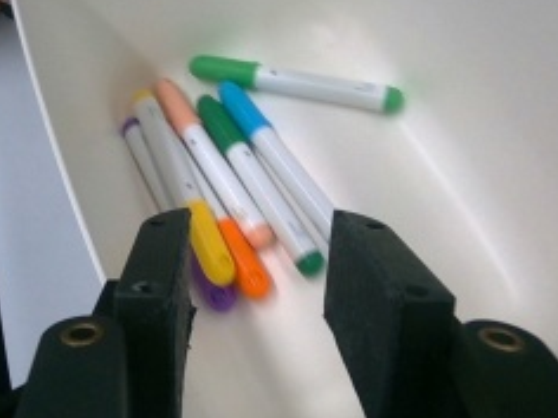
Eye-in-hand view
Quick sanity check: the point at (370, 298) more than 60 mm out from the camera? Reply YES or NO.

YES.

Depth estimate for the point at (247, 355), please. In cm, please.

26.2 cm.

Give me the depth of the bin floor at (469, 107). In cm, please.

27.7 cm.

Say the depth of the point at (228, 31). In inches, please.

13.1 in.

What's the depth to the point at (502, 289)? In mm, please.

275 mm.

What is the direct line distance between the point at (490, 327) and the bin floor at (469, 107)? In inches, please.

8.8 in.

